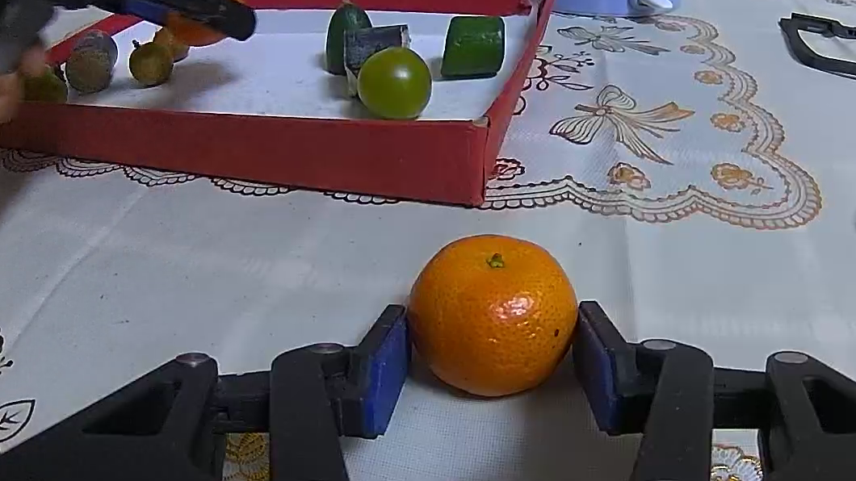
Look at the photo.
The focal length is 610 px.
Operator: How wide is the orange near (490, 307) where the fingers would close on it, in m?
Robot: 0.037 m
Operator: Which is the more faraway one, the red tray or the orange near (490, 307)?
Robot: The red tray
